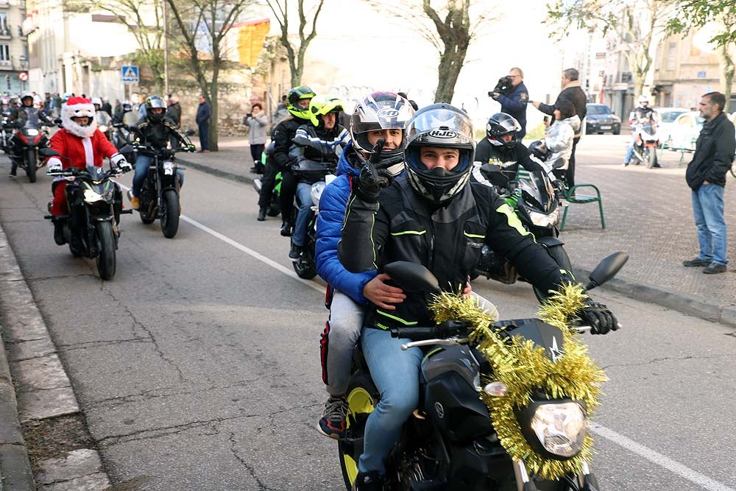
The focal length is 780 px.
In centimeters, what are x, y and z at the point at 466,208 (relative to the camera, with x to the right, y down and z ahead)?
(40, -15, 316)

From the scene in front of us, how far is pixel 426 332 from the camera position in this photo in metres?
2.64

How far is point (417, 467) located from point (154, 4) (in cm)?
3278

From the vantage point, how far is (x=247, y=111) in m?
38.7

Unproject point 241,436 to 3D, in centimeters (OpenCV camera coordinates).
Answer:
(-73, 111, 451)

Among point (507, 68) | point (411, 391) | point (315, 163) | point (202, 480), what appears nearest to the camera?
point (411, 391)

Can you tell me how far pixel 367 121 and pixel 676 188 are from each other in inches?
571

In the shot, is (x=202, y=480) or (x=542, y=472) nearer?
(x=542, y=472)

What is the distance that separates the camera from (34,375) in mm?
5477

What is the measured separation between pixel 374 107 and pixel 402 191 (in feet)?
4.06

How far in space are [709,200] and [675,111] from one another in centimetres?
2475

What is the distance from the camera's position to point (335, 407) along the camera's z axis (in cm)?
357

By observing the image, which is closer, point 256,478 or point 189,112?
point 256,478

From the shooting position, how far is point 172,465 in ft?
13.6

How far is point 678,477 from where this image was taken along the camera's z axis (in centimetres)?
405

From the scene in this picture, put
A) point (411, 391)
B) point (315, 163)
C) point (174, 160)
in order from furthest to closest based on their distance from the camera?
1. point (174, 160)
2. point (315, 163)
3. point (411, 391)

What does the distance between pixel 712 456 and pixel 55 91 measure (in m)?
67.8

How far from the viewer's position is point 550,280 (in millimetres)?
3035

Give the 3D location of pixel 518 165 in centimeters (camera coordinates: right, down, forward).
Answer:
(187, -99, 963)

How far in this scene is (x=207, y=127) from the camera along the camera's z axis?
2730 centimetres

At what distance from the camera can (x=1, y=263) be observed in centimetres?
905

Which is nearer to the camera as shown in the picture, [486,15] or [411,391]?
[411,391]

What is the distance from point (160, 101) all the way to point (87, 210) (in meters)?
3.60
